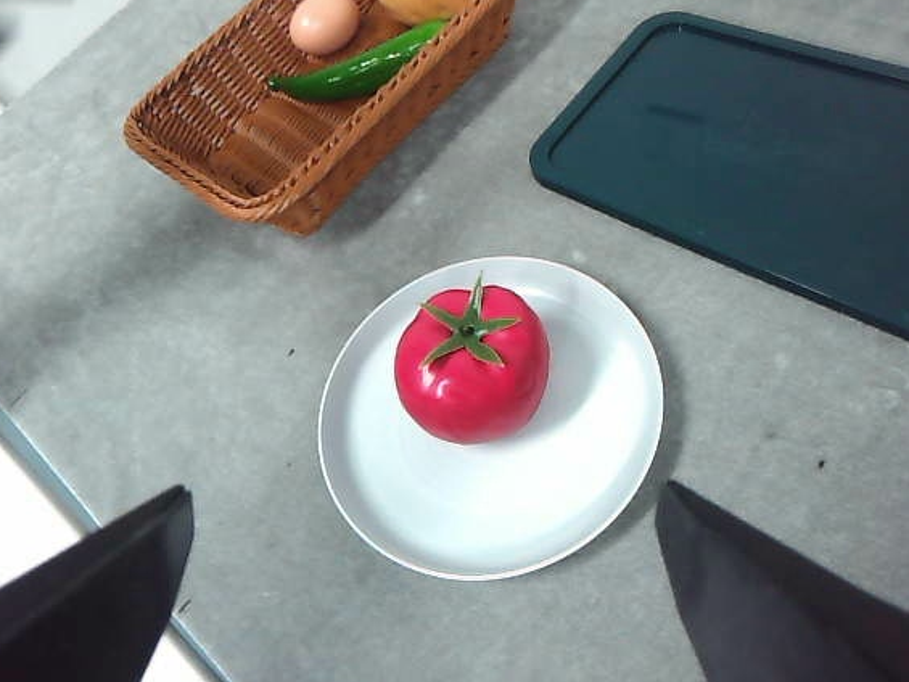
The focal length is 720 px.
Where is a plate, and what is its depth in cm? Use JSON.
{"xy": [541, 494], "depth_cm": 36.4}
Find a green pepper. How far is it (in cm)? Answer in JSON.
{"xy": [362, 63], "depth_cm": 52.7}
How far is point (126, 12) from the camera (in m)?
0.77
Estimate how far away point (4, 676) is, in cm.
7.6
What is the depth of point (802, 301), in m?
0.38
